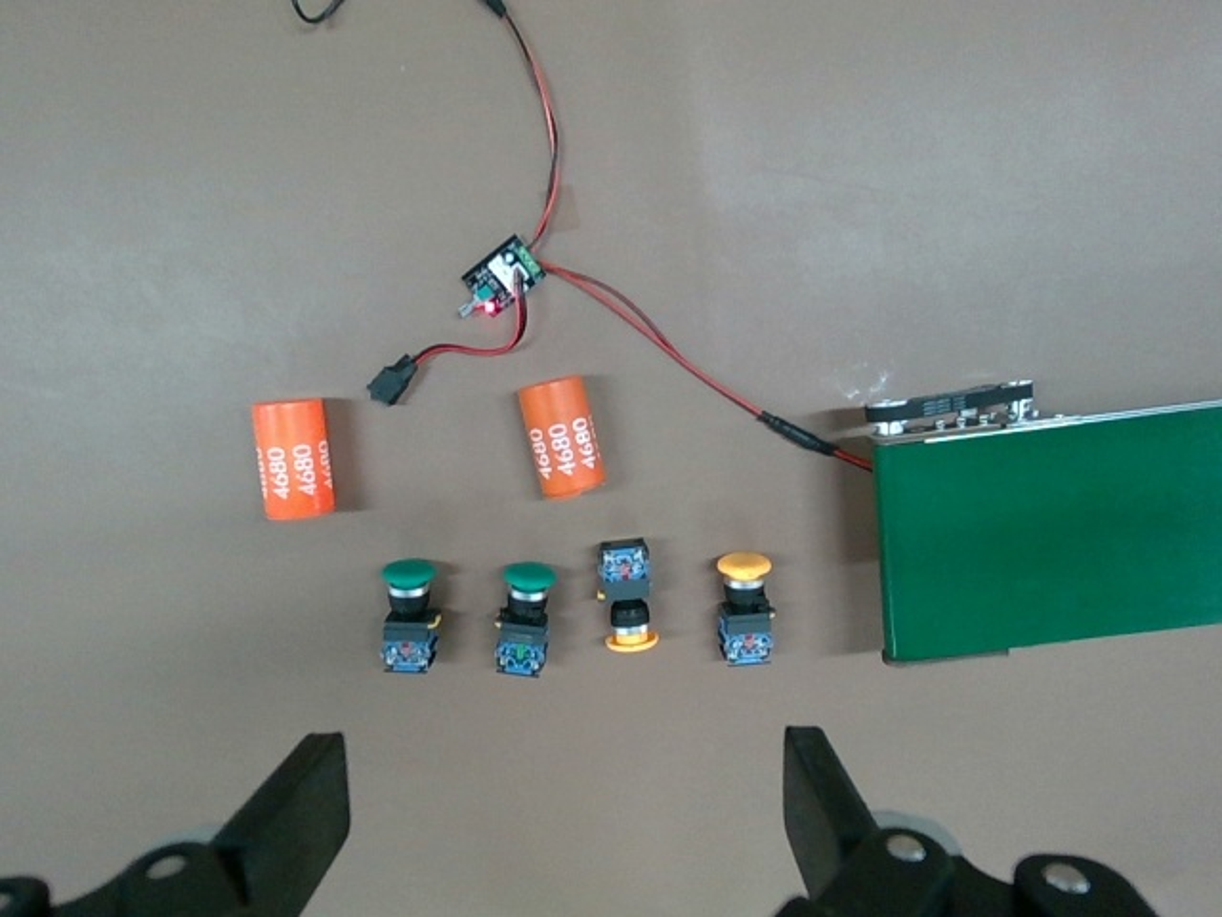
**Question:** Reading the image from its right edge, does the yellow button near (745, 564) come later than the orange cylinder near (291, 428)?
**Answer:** no

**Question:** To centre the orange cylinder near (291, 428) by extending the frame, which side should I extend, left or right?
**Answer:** left

